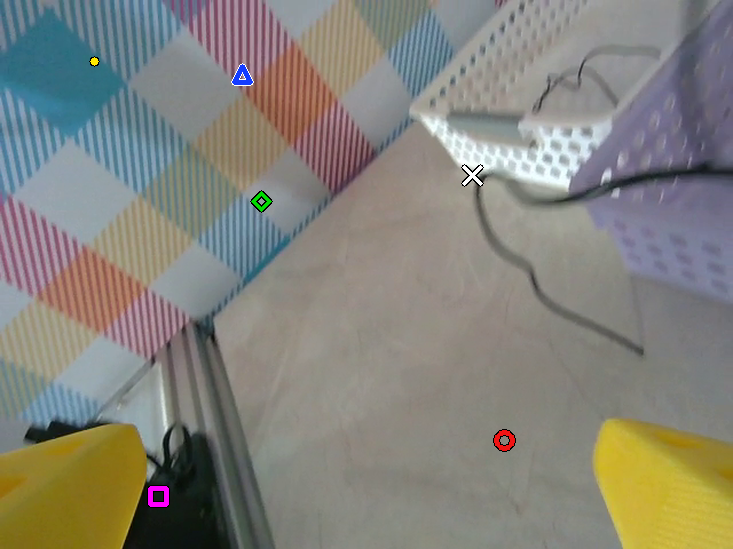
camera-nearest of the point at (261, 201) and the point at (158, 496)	The point at (158, 496)
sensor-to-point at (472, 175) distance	17.3 inches
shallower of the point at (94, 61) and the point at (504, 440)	The point at (504, 440)
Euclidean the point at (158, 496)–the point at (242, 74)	17.6 inches
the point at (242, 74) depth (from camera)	20.7 inches
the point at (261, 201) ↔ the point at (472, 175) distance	11.4 inches
